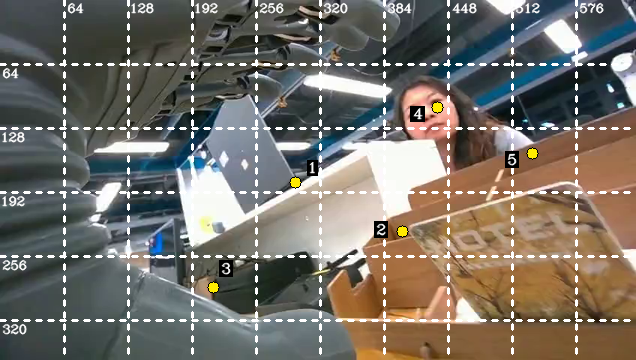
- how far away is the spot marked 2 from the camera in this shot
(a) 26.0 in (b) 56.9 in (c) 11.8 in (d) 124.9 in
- c
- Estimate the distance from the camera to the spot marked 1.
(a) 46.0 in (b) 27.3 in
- b
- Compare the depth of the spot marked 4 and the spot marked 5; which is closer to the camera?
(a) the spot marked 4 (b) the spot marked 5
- b
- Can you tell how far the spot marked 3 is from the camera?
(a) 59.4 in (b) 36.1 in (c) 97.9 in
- b
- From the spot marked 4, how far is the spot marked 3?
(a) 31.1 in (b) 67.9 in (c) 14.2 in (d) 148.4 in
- a
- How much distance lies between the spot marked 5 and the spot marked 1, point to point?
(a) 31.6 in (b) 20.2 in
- b
